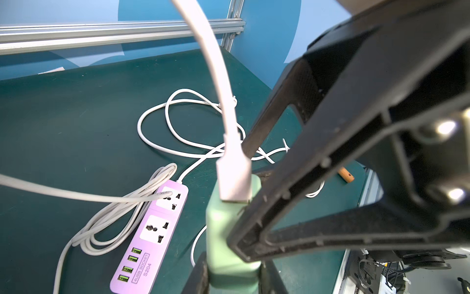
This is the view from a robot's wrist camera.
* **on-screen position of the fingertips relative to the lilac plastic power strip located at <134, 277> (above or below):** above
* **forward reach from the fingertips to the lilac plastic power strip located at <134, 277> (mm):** 65
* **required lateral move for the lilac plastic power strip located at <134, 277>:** left
